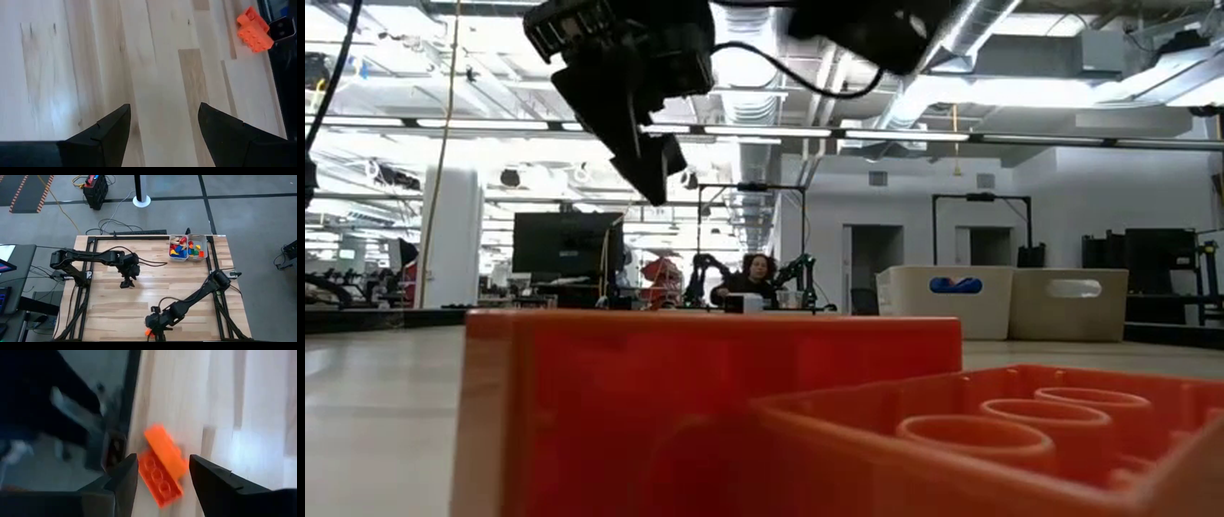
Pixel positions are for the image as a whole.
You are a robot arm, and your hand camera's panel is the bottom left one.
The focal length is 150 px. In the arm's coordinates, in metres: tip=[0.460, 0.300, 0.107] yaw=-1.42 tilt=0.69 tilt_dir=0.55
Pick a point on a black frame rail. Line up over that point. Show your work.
Black frame rail: at (125, 405)
Where the gripper would land: (177, 465)
Gap right in the picture ≈ -0.079 m
Gap up in the picture ≈ 0.096 m
Picture right, in the arm's axes = (cos(yaw), sin(yaw)) = (cos(-1.42), sin(-1.42)) = (0.150, -0.989)
Picture up, in the arm's axes = (-sin(yaw), cos(yaw)) = (0.989, 0.150)
Move = gap right × picture right + gap up × picture up = -0.079 × (0.150, -0.989) + 0.096 × (0.989, 0.150) = (0.083, 0.093) m
New position = tip + move = (0.460, 0.300) + (0.083, 0.093) = (0.543, 0.393) m
Distance to move = √(0.083² + 0.093²) = 0.125 m
Lined up to begin with (within 0.02 m)? 0.125 ≥ 0.02, so no
